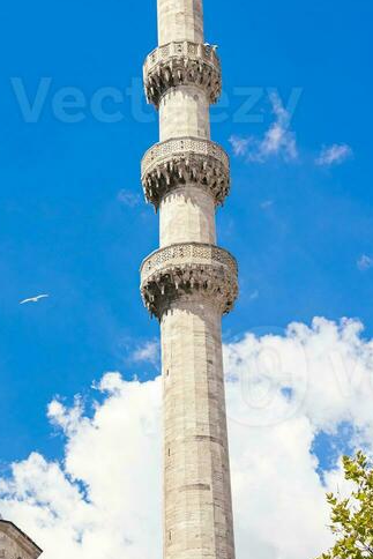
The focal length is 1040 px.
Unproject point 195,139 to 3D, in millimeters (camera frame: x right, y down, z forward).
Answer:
(301, -4702, 35995)

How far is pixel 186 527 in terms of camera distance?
29402 mm

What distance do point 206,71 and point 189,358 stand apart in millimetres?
11317

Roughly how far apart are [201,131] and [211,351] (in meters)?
8.43

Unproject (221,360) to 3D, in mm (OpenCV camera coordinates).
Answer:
(1104, 2594, 33180)

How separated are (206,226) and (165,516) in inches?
397

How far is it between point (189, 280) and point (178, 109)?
709cm

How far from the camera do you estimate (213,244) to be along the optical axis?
34.6 m

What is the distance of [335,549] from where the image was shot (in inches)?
589

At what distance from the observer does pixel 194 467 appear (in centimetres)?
3031

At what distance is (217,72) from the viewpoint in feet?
127

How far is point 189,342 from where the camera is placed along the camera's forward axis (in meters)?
32.7

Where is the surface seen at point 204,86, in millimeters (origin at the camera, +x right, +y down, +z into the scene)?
(643, -6832, 38124)

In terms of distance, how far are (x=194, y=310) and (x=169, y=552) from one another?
792cm

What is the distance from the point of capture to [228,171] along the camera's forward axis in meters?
36.5

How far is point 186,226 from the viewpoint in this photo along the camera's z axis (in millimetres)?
34906

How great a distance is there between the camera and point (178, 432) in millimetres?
31206

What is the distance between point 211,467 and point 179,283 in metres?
6.31
